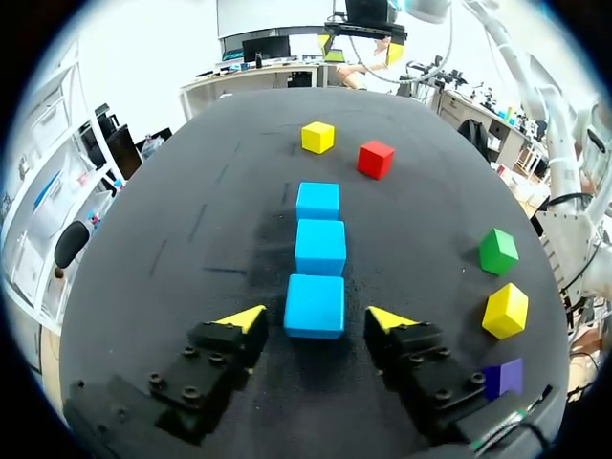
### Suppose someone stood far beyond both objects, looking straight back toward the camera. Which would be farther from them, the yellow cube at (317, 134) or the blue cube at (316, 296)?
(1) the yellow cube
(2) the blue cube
(2) the blue cube

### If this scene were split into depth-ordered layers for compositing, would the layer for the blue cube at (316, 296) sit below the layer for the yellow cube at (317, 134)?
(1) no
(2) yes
(1) no

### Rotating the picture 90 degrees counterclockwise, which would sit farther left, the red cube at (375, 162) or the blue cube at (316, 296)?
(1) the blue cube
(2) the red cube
(2) the red cube

